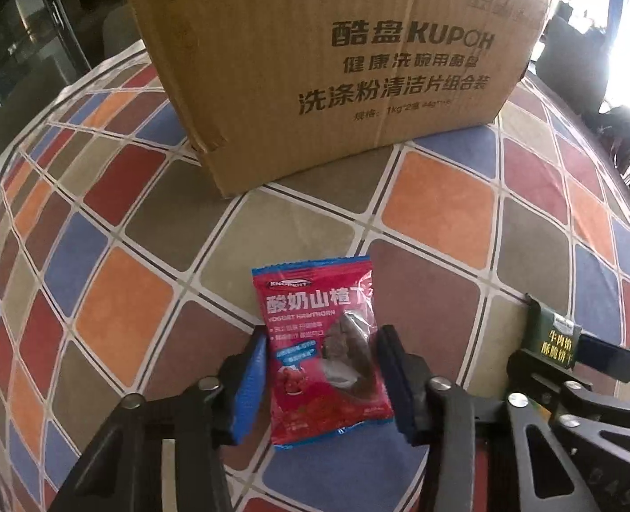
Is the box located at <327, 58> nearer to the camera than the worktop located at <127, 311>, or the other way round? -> the box
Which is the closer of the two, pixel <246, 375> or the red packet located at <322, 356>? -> pixel <246, 375>
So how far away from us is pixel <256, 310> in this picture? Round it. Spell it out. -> thirteen centimetres
